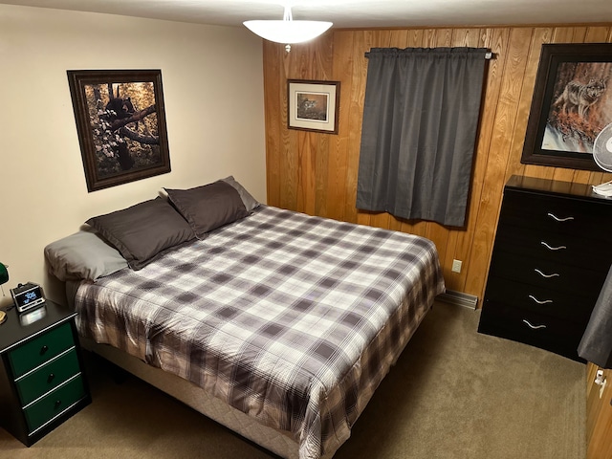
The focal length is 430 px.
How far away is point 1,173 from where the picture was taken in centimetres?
233

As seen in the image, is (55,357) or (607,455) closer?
(607,455)

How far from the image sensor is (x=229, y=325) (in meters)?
2.04

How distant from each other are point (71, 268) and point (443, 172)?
2.61 metres

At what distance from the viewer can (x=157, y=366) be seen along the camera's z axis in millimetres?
2213

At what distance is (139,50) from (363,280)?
2132 mm

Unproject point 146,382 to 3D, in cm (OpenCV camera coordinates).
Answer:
(-96, 93, 259)

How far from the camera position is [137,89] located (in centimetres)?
292

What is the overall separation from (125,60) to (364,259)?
2.03 meters

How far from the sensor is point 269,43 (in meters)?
3.81

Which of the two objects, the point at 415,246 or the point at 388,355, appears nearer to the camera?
the point at 388,355

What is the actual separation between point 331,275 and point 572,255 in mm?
1519

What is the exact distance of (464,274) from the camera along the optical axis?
3.49 m

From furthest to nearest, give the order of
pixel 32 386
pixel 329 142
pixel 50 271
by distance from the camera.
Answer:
pixel 329 142, pixel 50 271, pixel 32 386

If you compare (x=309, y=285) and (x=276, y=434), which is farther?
(x=309, y=285)

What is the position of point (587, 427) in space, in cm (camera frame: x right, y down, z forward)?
(152, 107, 231)

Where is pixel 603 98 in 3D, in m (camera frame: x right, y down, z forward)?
(1.85, -0.81, 2.67)

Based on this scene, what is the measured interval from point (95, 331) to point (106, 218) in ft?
2.33

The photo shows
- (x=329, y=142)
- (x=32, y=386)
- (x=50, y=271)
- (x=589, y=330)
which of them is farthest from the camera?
(x=329, y=142)

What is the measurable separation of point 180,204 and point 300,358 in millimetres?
1666

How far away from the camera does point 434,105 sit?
10.4ft

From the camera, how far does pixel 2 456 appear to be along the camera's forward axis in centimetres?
216

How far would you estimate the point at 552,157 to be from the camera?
9.51 feet
